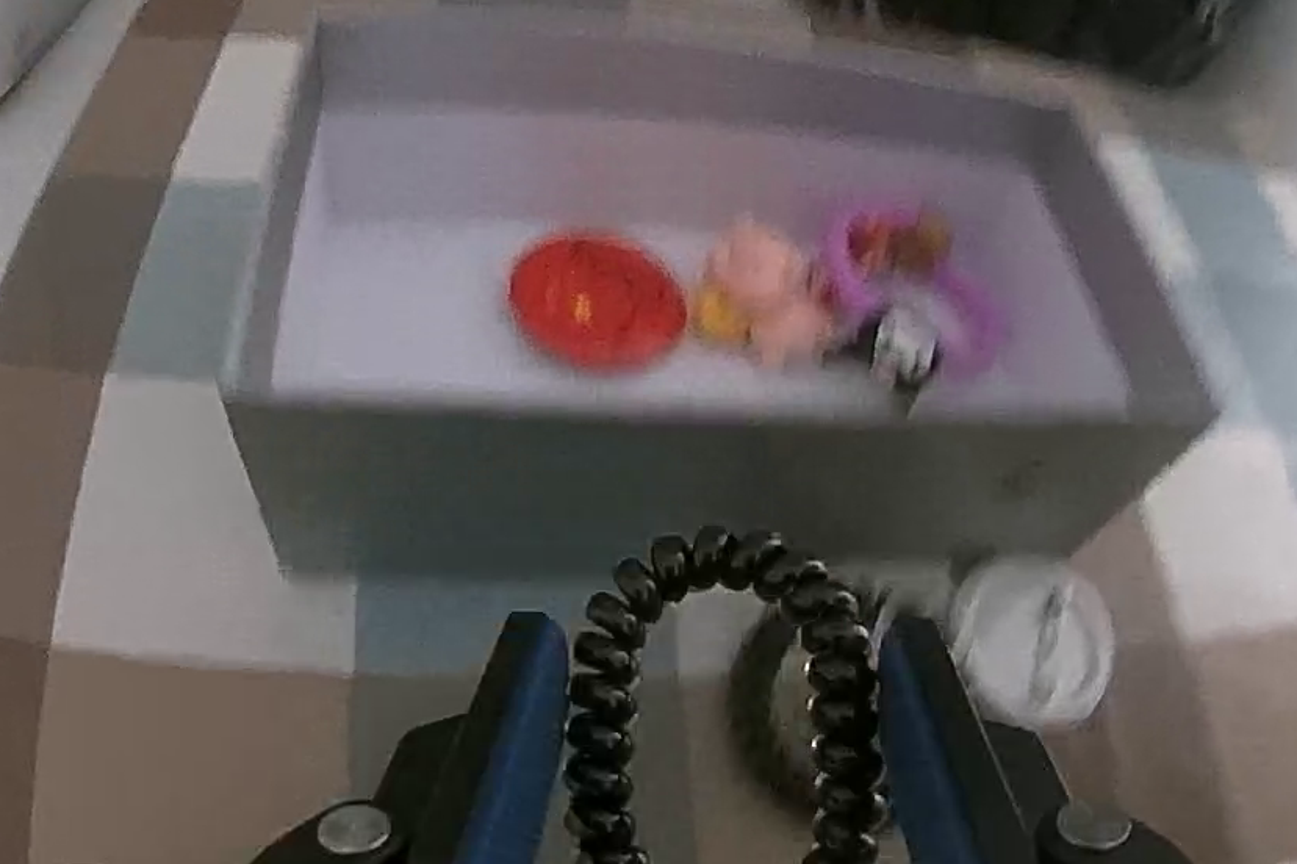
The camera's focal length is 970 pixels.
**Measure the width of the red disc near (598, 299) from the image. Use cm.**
Around 4.3 cm.

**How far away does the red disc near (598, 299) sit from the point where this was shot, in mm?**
Around 223 mm.

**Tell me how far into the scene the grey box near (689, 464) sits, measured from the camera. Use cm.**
Around 15.6 cm.

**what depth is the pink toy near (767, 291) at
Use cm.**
Around 22.0 cm.

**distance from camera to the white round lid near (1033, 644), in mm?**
Around 205 mm.

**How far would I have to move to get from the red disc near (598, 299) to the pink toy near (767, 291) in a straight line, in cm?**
Around 3.9 cm.

